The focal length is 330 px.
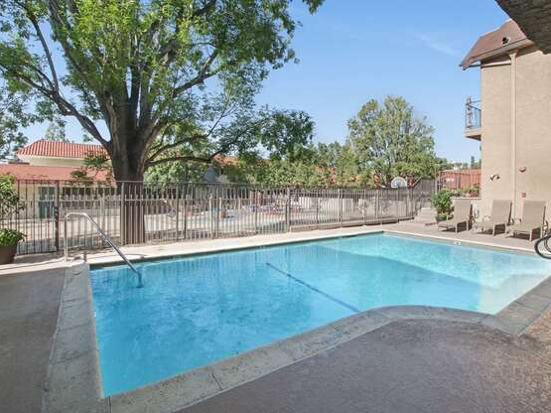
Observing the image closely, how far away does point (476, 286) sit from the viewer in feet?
25.7

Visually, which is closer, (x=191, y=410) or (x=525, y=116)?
(x=191, y=410)

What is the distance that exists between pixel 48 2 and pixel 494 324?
1262cm

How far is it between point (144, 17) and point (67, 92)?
14.2 ft

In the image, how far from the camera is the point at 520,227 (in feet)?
37.5

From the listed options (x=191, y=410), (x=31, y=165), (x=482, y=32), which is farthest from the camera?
(x=31, y=165)

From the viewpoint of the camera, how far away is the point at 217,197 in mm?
12244

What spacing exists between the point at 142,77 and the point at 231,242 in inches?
223

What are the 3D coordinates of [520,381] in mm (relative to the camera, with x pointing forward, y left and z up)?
(2768, -2057, -1471)

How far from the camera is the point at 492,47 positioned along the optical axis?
13688 mm

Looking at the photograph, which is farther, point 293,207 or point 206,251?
point 293,207

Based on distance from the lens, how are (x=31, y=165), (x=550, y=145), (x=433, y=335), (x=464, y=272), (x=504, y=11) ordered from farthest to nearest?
1. (x=31, y=165)
2. (x=550, y=145)
3. (x=464, y=272)
4. (x=433, y=335)
5. (x=504, y=11)

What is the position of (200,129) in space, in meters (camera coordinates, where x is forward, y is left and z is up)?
(12.66, 2.88, 2.94)

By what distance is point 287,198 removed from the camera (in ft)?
45.6

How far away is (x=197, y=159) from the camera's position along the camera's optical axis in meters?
12.5

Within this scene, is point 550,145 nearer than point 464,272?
No

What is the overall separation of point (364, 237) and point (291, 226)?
10.0ft

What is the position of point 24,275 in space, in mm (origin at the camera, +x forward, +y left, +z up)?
(6753, 5107, -1404)

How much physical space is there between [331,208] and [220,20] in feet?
29.0

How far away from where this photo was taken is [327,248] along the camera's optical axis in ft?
39.0

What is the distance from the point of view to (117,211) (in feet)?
36.8

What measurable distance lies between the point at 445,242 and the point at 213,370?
10966mm

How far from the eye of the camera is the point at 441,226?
45.3ft
